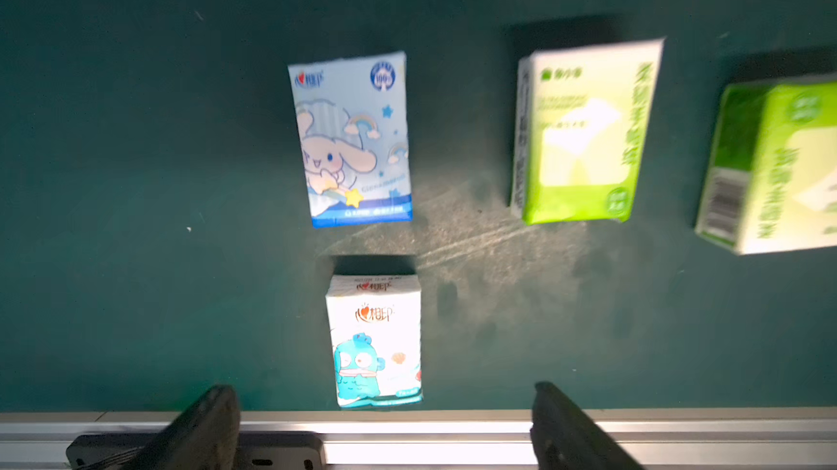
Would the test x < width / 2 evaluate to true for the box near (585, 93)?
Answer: No
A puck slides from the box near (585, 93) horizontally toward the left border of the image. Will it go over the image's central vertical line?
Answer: Yes
